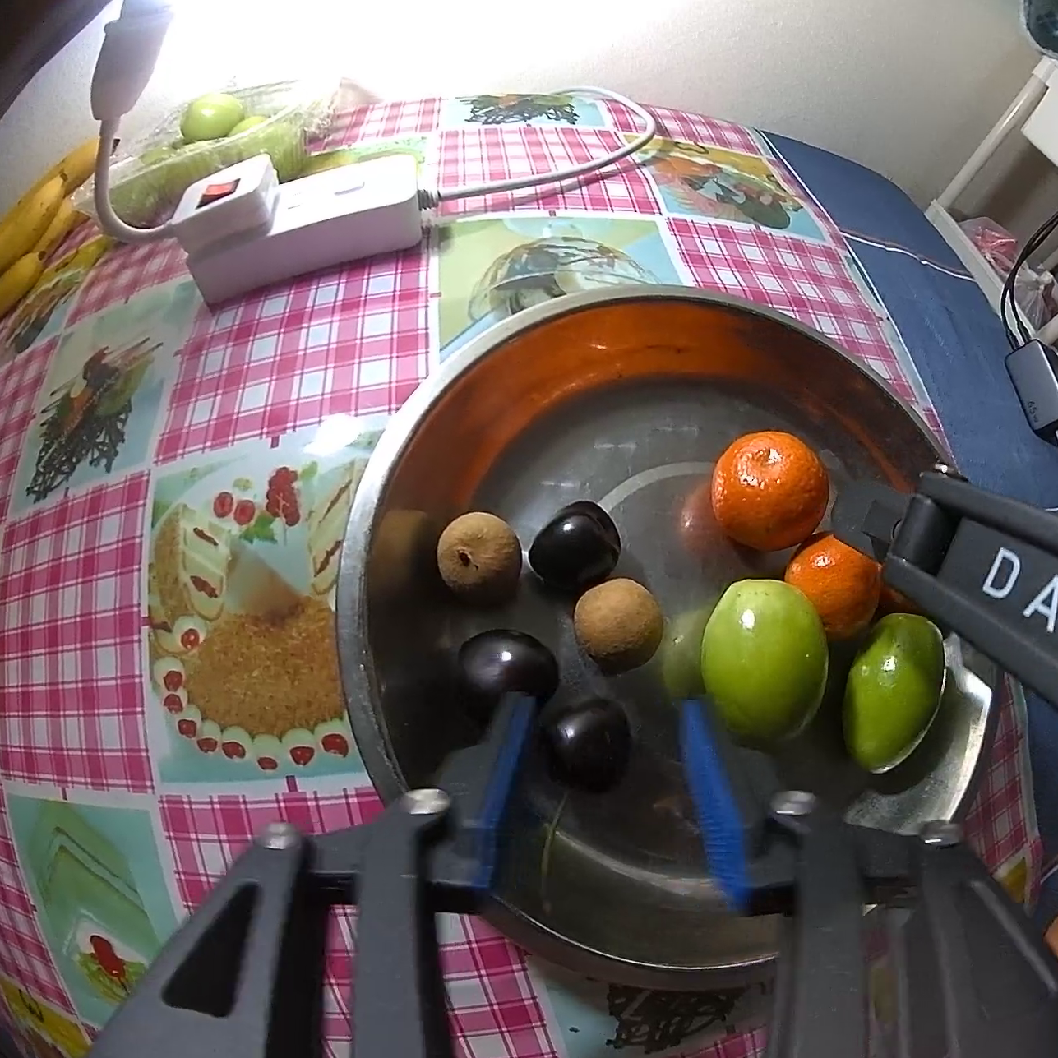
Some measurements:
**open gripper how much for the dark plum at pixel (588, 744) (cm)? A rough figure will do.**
2 centimeters

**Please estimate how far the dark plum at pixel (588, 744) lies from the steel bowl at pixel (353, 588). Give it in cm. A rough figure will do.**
7 centimeters

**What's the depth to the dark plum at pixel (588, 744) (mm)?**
124 millimeters

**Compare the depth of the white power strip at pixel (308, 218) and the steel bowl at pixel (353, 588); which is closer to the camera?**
The steel bowl

